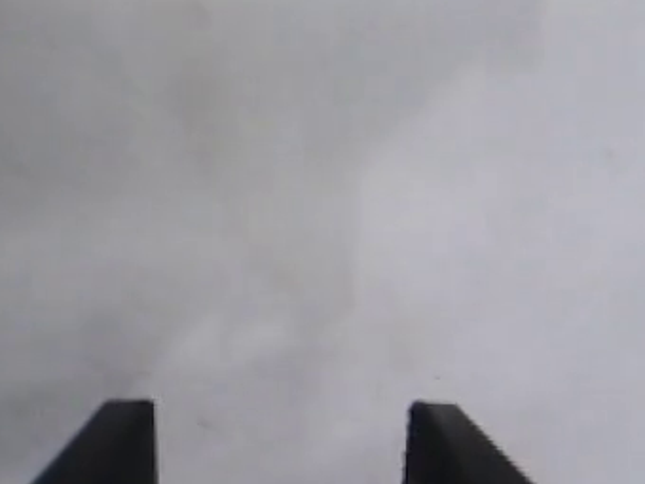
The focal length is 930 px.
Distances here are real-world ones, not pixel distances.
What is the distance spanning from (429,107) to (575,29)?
35 millimetres

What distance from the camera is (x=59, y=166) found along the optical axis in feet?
0.365

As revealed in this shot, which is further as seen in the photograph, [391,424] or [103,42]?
[391,424]

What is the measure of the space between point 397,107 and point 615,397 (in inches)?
4.00

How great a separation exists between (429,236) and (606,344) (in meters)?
0.065

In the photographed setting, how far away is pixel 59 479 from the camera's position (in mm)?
93

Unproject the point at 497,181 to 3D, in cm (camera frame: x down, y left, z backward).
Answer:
(-1.1, -3.0, -16.4)

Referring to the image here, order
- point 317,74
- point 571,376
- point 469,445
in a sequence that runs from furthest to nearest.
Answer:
point 571,376 > point 317,74 > point 469,445

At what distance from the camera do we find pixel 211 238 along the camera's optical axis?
0.424 feet

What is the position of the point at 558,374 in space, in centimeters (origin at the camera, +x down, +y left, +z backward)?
(2.7, -4.8, -19.5)

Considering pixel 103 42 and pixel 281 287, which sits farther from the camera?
pixel 281 287

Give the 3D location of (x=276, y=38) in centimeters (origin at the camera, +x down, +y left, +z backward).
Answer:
(-2.7, 0.6, -12.5)

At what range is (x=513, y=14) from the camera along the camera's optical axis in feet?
0.503

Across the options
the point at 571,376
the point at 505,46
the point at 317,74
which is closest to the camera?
the point at 317,74

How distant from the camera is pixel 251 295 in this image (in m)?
0.137

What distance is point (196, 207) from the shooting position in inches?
4.96

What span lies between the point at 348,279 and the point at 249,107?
3.6 cm

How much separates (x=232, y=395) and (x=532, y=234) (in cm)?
6.7

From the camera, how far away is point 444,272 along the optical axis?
0.163 metres

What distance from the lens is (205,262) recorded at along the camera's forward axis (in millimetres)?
130

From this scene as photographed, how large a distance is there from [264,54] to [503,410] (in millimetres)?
95

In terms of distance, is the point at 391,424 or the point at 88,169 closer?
the point at 88,169

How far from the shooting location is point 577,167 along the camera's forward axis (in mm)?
177
